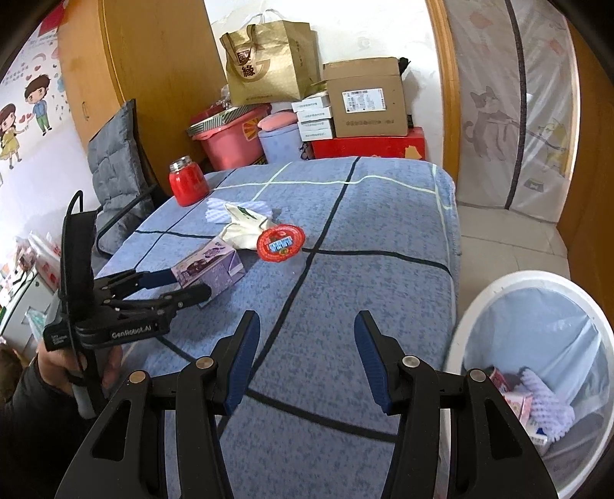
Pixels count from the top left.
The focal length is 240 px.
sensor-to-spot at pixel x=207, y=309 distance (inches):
9.3
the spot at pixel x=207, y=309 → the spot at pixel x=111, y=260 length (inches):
14.3
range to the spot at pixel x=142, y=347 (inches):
8.1
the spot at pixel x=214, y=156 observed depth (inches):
32.9
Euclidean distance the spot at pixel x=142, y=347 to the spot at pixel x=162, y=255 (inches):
7.2
